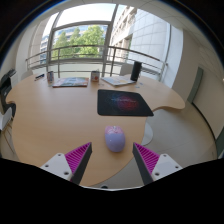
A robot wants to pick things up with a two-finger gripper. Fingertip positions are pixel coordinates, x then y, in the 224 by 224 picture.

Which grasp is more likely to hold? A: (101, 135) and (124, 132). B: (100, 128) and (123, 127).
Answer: A

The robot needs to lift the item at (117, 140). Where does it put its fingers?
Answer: [[101, 138], [126, 138]]

